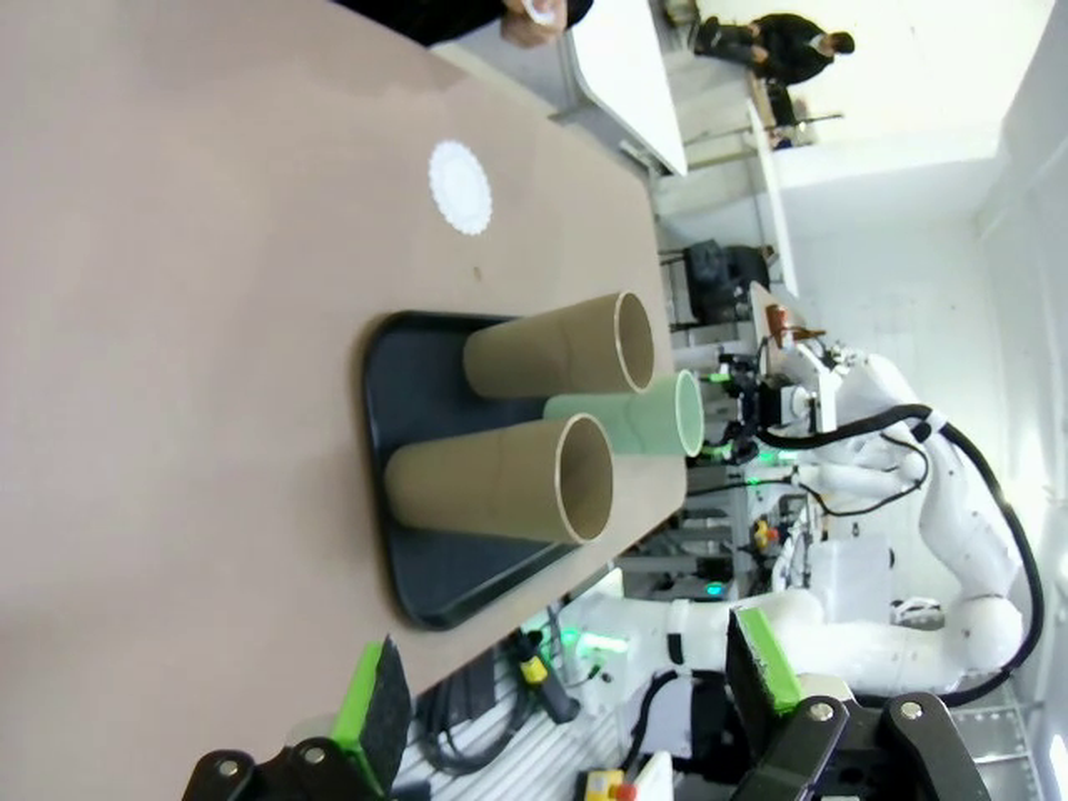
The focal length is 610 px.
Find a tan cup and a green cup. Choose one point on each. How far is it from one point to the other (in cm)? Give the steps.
Tan cup: at (531, 479), depth ≈ 36.6 cm
Green cup: at (658, 421), depth ≈ 60.3 cm
Gap across the image ≈ 12.9 cm
Depth gap = 60.3 − 36.6 = 23.7 cm
Distance = √(gap across the image² + depth gap²) = √(12.9² + 23.7²) = 27.0 cm
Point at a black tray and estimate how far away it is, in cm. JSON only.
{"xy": [446, 574], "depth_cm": 50.1}
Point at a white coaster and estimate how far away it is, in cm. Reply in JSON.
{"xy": [461, 192], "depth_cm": 56.9}
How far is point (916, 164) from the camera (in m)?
2.85
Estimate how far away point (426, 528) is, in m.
0.46
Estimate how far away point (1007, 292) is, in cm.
340.8
